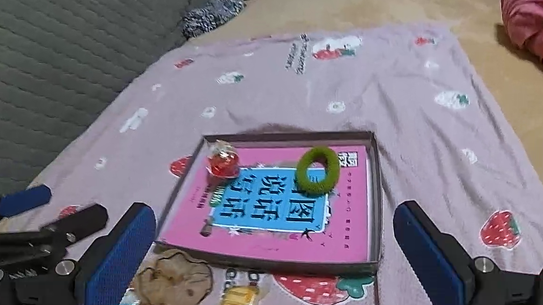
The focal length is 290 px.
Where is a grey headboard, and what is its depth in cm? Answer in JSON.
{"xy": [58, 35], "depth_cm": 66.2}
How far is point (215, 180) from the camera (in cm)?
46.9
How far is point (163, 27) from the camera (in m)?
1.134
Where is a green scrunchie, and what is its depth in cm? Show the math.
Position in the image: (324, 156)
Opposite edges: (296, 171), (339, 171)
Apparent size = 339 − 296 = 43 px
Physical size ≈ 6.5 cm
Distance from the camera = focal length × physical size / apparent size = 290 × 6.5 / 43 = 43.8 cm
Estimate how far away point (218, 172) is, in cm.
43.3
